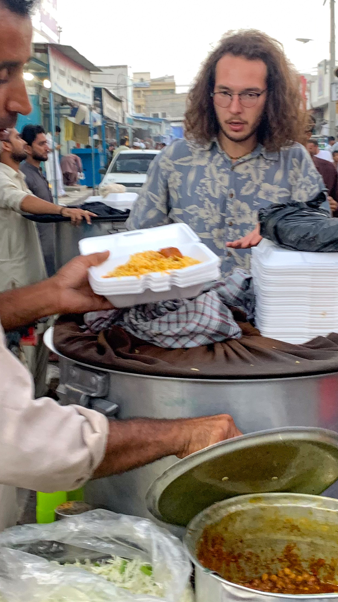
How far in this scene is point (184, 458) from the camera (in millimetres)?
1289

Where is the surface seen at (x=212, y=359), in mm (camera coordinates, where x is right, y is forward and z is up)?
(103, 1625, -137)

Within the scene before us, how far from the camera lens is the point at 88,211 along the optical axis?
5.88 m

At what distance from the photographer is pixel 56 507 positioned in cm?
187

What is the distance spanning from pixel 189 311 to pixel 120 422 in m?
0.47

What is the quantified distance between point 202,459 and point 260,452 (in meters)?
0.15

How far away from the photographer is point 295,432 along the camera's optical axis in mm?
1326

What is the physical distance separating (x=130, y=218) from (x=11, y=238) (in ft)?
9.59

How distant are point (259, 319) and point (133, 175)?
12926 mm

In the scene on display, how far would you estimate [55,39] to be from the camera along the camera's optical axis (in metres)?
22.0

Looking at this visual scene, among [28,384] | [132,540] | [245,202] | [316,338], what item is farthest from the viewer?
[245,202]

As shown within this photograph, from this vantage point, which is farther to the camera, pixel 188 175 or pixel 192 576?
pixel 188 175

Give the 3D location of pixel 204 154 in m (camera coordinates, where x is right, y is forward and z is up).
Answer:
(0.14, 2.71, 0.59)

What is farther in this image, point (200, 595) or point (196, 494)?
point (196, 494)

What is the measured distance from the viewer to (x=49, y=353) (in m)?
5.93

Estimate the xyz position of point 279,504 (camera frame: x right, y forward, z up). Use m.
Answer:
(0.24, 1.48, -0.43)

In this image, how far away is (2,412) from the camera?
45.8 inches

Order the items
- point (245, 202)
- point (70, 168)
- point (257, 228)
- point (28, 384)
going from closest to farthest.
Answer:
point (28, 384) < point (257, 228) < point (245, 202) < point (70, 168)

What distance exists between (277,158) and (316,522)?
1577 millimetres

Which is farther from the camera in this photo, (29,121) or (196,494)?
(29,121)

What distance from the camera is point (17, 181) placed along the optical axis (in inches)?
222

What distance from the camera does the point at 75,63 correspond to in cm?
2099

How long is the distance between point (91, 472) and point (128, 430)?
0.37 feet
